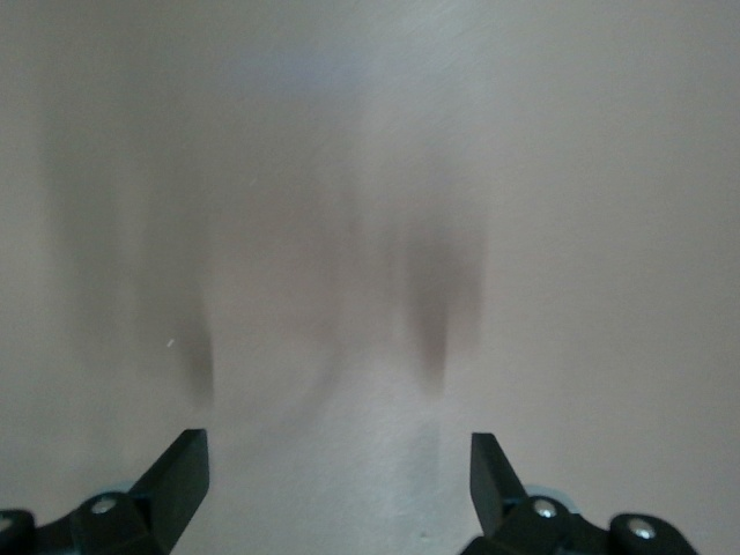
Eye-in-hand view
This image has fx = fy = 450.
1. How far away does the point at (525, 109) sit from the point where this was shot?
Close to 7 inches.
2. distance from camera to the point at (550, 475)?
Estimated at 8 inches.
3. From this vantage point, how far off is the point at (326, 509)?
Looks like 7 inches.
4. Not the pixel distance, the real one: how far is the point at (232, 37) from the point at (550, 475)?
8 inches or so.
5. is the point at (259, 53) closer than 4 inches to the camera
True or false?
false
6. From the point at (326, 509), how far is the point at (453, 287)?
Straight line: 4 inches.
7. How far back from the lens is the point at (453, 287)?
7 inches or so.
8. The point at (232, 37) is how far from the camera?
It's 6 inches away.
